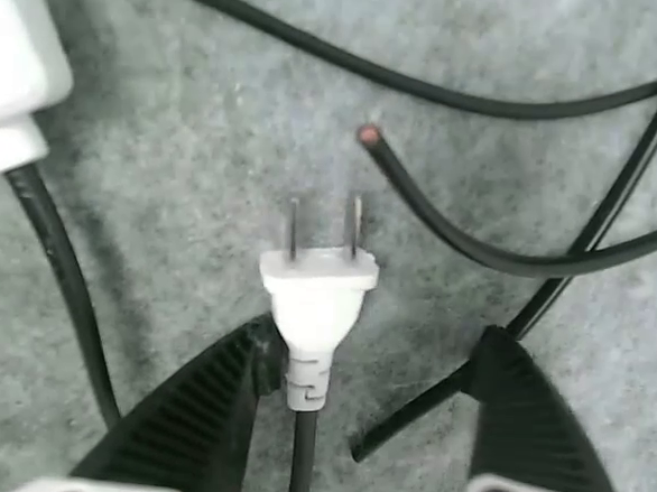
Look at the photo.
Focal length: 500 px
- Pixel 543,457 and pixel 295,238: which is further from the camera?
- Pixel 295,238.
- Depth reading at pixel 630,247? Report lengths in millimetres. A rough figure will do.
- About 120mm.
- Out of pixel 460,336 and pixel 260,334, which is closer in?
- Pixel 260,334.
- Length of the straight line joining pixel 630,247 and pixel 295,238? Report lengths in millimetres. A rough figure will do.
- About 79mm.
- Less than 100mm from the camera: is that where pixel 1,127 is?
- Yes.
